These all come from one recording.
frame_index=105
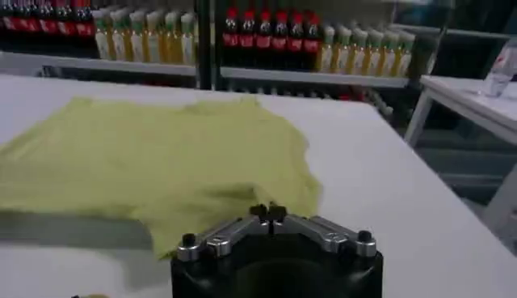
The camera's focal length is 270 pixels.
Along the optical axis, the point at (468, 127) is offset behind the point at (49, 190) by 193.9 cm.
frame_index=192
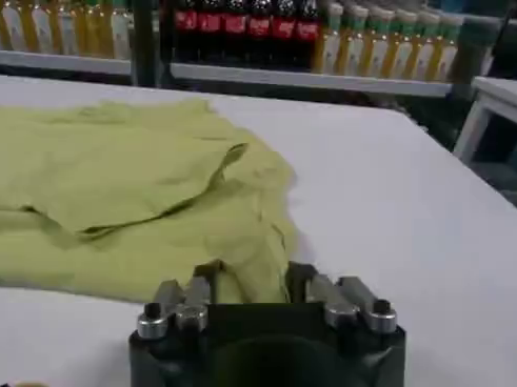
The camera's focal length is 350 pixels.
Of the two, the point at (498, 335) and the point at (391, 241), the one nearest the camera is the point at (498, 335).
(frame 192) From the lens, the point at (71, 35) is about 95.7 cm away.
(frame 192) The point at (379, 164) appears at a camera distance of 35.3 cm.
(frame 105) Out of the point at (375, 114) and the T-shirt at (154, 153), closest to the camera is the T-shirt at (154, 153).
